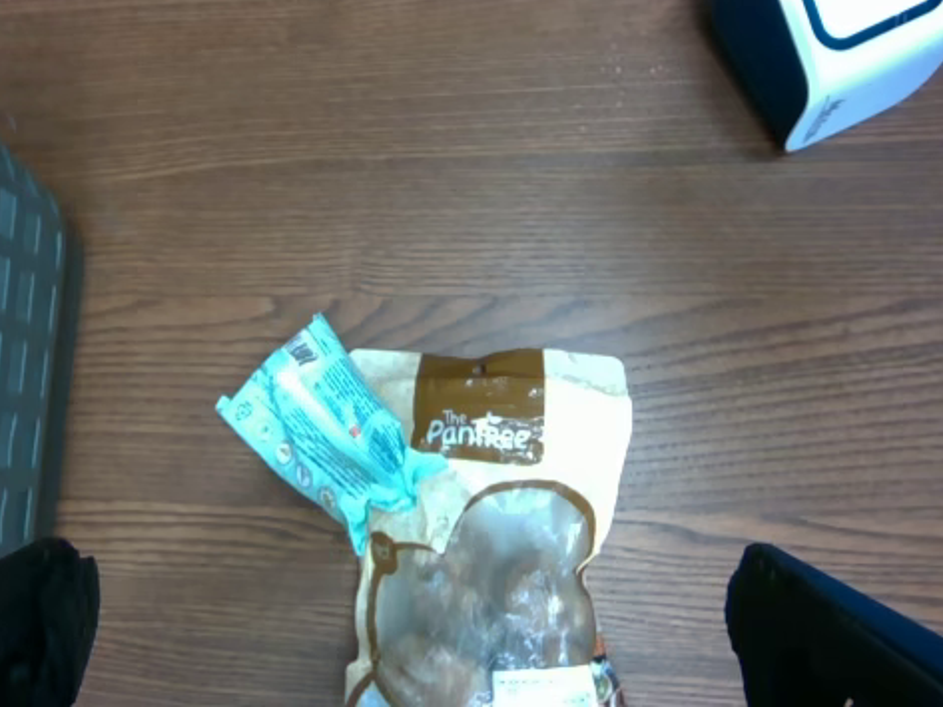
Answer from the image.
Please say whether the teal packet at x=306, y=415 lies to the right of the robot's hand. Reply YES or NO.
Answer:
NO
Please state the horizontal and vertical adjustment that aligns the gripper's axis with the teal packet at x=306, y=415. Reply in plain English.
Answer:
To center the teal packet at x=306, y=415 on the tool axis, the gripper moves 1.8 in to the left and 4.1 in down.
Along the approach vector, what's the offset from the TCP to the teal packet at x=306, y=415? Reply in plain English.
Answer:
The approach-axis offset between the TCP and the teal packet at x=306, y=415 is 8.5 in.
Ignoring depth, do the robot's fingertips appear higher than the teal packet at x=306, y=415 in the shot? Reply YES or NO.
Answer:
NO.
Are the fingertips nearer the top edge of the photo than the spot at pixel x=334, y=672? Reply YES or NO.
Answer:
YES.
